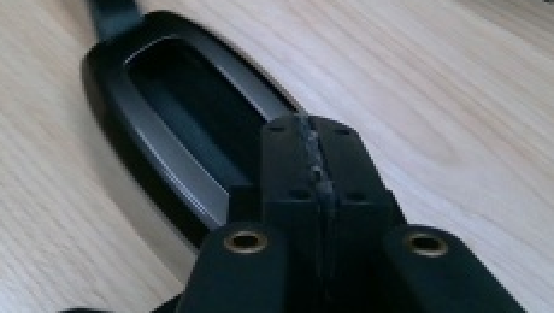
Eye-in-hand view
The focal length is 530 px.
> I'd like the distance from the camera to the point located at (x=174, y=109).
approximately 106 millimeters
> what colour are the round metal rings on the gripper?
they're a brassy gold colour.
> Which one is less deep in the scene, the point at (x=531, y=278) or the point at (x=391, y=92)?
the point at (x=531, y=278)
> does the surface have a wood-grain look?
yes, it has a light wood-grain pattern.
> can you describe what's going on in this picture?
a dark gripper reaches in from the bottom, with its two jaws close together over a pale wood-grain surface. just beyond it lies a long, rounded black object with a recessed middle and a strap-like piece at its top end.
